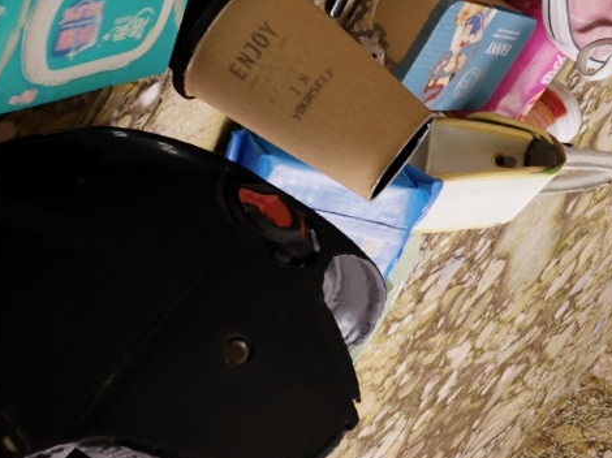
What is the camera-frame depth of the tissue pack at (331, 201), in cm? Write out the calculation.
Edges: (233, 130), (412, 232)
Real size across the view ≈ 14.0 cm
Apparent size = sqrt((412 - 233)^2 + (232 - 130)^2) = 206 px
Focal length ≈ 1190 px
Distance from the camera = focal length * real size / apparent size = 1190 * 14.0 / 206 = 80.9 cm
